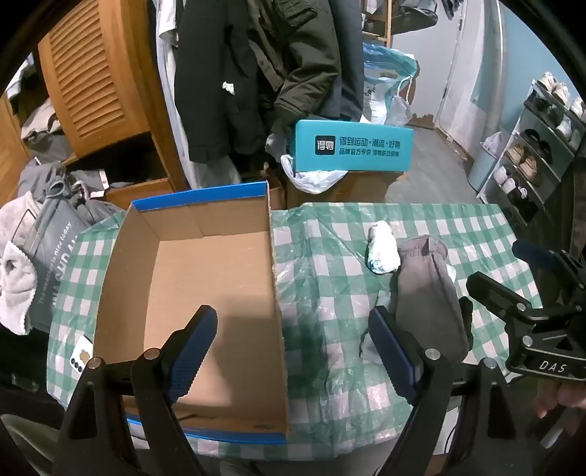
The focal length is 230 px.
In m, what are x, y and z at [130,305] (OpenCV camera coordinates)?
(-0.239, 0.088, 0.263)

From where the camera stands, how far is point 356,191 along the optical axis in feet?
2.174

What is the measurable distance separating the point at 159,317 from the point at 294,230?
27.0cm

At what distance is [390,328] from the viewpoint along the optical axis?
0.085 metres

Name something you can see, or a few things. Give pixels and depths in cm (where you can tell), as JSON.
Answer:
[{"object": "teal carton", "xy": [352, 147], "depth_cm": 52.6}, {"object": "slatted wooden wardrobe", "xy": [92, 73]}, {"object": "green-checked plastic cloth", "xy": [458, 223], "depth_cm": 40.9}]

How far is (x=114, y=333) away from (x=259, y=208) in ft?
0.925

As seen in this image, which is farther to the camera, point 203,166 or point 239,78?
point 203,166

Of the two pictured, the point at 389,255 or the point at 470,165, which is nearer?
the point at 389,255

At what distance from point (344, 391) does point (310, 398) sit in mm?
43

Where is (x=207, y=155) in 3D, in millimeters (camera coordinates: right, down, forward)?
(-223, -242, 529)

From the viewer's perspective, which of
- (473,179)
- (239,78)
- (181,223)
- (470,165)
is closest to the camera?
(181,223)

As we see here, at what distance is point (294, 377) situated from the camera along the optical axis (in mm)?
257

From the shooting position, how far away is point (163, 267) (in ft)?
1.143

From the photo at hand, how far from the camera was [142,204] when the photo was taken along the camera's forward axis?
29.3 centimetres

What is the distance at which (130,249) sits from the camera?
28.0cm

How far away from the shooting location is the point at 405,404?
223mm

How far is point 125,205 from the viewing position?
0.758 m

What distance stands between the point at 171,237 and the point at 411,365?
408 mm
